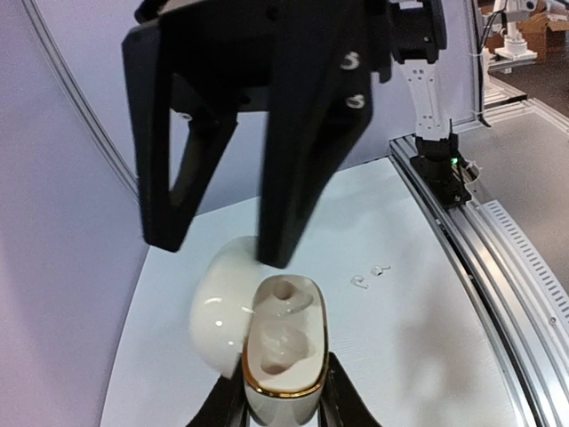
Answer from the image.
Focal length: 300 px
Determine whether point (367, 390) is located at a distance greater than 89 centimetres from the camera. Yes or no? No
